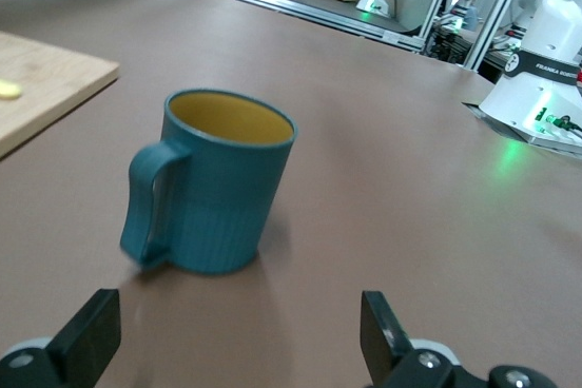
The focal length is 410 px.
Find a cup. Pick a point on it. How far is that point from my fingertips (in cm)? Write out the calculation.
Where the fingertips would meet: at (242, 299), depth: about 16.4 cm
Cup: at (217, 187), depth: about 22.4 cm
Forward = object depth - fingertip depth = 22.4 - 16.4 = 6.0 cm
Right of the fingertips: about -1.7 cm
Down from the fingertips: about -3.9 cm
Straight-line distance = sqrt(forward^2 + right^2 + down^2) = sqrt(6.0^2 + (-1.7)^2 + (-3.9)^2) = 7.4 cm
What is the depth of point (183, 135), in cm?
21.5
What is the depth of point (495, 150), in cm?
66.5
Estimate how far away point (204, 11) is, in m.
1.107
